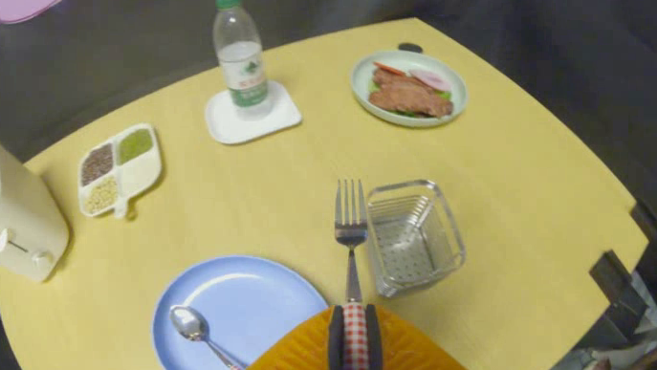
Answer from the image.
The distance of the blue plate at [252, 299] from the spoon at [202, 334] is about 3.0in.
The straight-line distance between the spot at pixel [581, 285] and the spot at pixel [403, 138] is 14.6in.
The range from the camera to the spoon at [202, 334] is 11.3in.
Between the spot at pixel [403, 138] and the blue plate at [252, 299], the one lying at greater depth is the spot at pixel [403, 138].
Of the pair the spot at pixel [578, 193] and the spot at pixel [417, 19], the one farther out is the spot at pixel [417, 19].
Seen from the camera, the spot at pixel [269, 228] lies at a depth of 15.0in.
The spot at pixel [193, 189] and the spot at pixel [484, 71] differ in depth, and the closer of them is the spot at pixel [193, 189].
